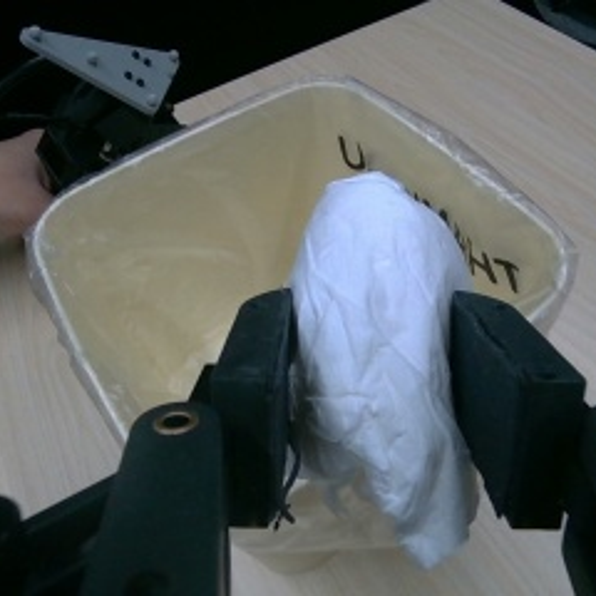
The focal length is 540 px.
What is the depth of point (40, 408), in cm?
32.3
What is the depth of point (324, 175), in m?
0.286
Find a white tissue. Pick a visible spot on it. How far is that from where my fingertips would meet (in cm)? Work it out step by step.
Where the fingertips would meet: pixel (367, 329), depth ≈ 11.2 cm
White tissue: pixel (378, 279), depth ≈ 9.4 cm
Ahead = object depth - fingertip depth = 9.4 - 11.2 = -1.8 cm
Right of the fingertips ≈ 0.1 cm
Down from the fingertips ≈ -1.0 cm
Total distance = √(ahead² + right² + down²) = √((-1.8)² + 0.1² + (-1.0)²) = 2.1 cm
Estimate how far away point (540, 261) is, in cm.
18.9
